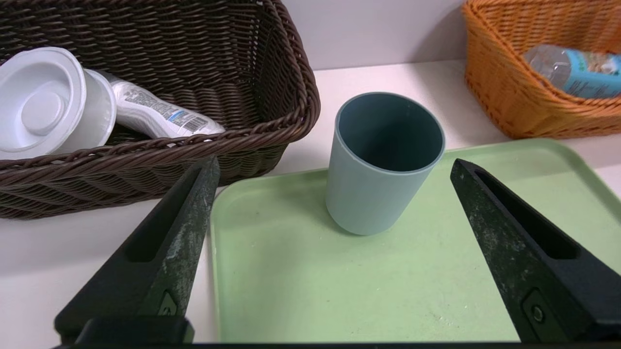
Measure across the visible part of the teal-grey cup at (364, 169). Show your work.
Actual size ~ 11.0 cm
Endpoints: (332, 217), (412, 100)
Apparent size = sqrt((412 - 332)**2 + (217 - 100)**2) = 142 px
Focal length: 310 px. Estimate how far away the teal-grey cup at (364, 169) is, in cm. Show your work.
Depth = focal length * actual size / apparent size = 310 * 11.0 / 142 = 24.0 cm
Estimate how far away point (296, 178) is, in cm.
28.9
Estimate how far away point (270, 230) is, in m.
0.268
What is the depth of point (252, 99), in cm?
34.6
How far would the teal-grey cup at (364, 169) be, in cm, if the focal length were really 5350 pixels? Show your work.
Depth = focal length * actual size / apparent size = 5350 * 11.0 / 142 = 414.4 cm
